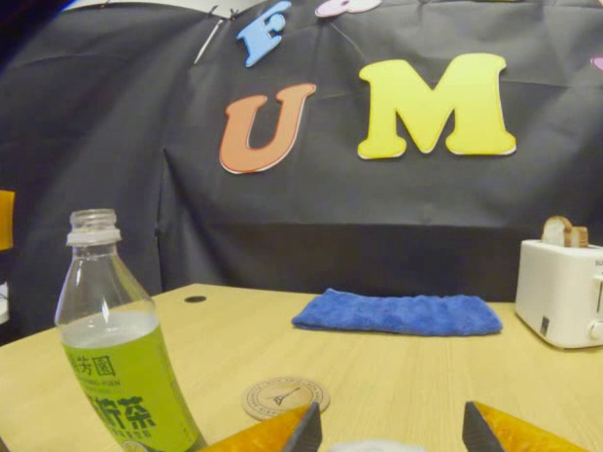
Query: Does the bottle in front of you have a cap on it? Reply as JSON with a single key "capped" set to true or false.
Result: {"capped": false}
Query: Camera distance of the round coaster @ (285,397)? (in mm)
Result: About 268 millimetres.
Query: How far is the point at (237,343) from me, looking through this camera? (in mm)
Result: About 433 millimetres.
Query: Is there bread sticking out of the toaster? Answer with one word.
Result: Yes
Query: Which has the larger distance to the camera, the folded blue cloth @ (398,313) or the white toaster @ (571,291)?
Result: The folded blue cloth.
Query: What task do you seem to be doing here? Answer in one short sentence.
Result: I seem to be handling items on a tabletop, perhaps placing the bottle on the coaster.
